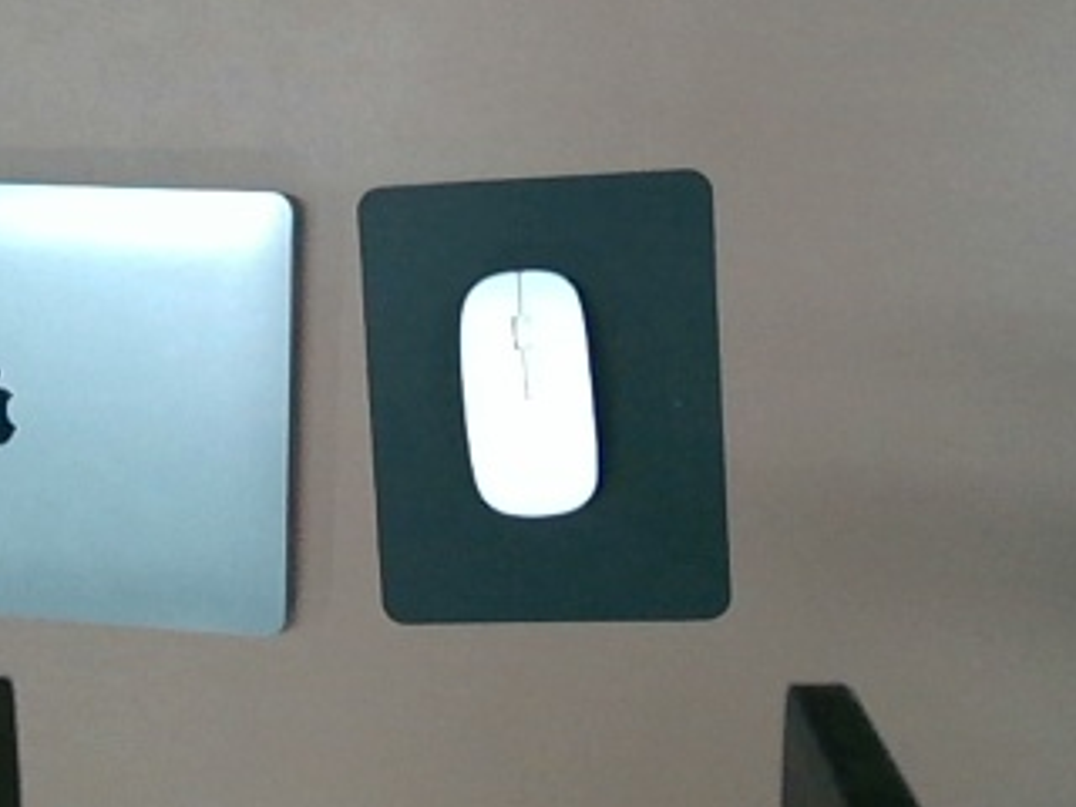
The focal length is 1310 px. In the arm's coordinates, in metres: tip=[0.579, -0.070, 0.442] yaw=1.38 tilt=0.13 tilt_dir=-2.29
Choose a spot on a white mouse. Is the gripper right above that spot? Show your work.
White mouse: at (526, 344)
Going straight down, the gripper lands at: (567, 376)
Error right in the picture ≈ -0.018 m
Error up in the picture ≈ 0.015 m
Picture right, in the arm's axes = (cos(yaw), sin(yaw)) = (cos(1.38), sin(1.38)) = (0.190, 0.982)
Picture up, in the arm's axes = (-sin(yaw), cos(yaw)) = (-0.982, 0.190)
Move = error right × picture right + error up × picture up = -0.018 × (0.190, 0.982) + 0.015 × (-0.982, 0.190) = (-0.018, -0.015) m
New position = tip + move = (0.579, -0.070) + (-0.018, -0.015) = (0.561, -0.085) m
Length of the move = √((-0.018)² + (-0.015)²) = 0.023 m
Lined up (within 0.02 m)? 0.023 ≥ 0.02, so no
